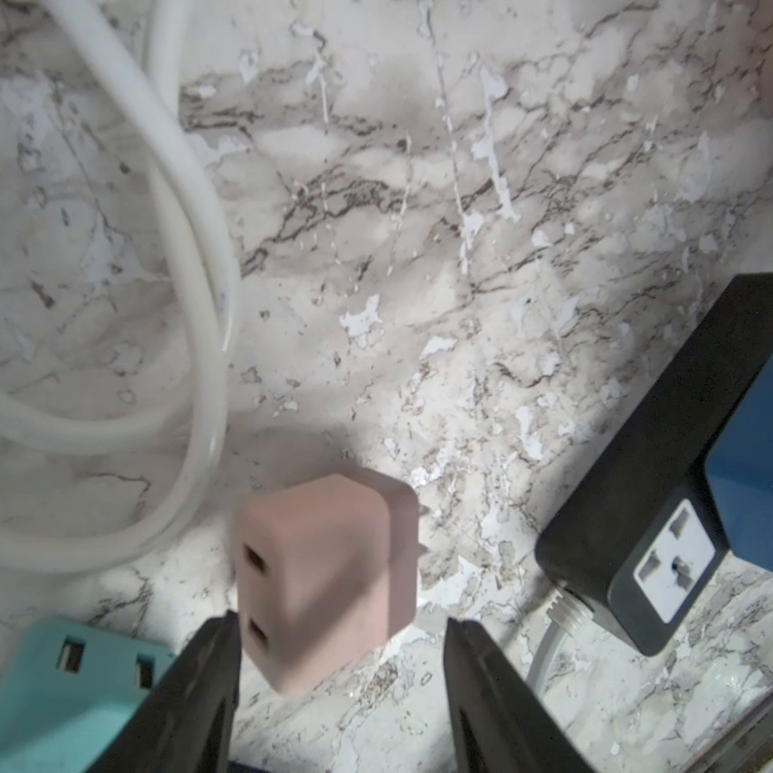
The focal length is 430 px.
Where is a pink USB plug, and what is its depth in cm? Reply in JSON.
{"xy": [327, 538], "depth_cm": 10.0}
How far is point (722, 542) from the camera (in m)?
0.17
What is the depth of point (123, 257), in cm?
10.8
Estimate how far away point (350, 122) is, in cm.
12.5
